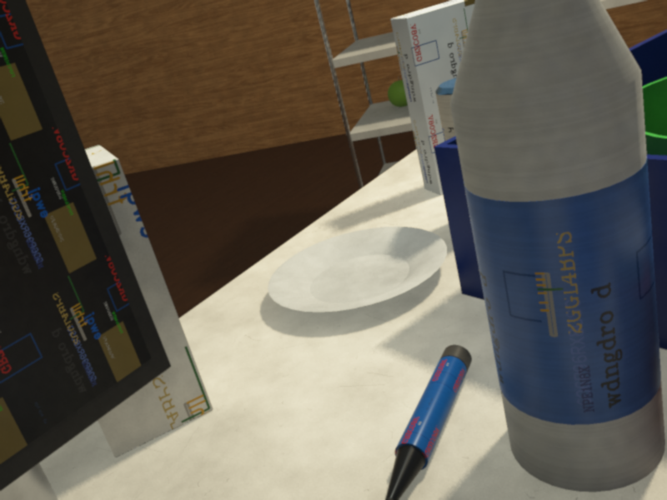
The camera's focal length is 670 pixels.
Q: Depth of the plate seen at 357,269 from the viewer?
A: 23.6 inches
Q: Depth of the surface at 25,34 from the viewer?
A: 11.3 inches
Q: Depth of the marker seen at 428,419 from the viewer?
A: 14.4 inches
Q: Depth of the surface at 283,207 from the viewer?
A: 111.8 inches
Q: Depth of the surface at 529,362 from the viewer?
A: 11.9 inches
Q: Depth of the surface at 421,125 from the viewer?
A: 28.1 inches
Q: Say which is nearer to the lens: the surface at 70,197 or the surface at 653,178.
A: the surface at 70,197
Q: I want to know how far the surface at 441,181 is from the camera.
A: 19.1 inches
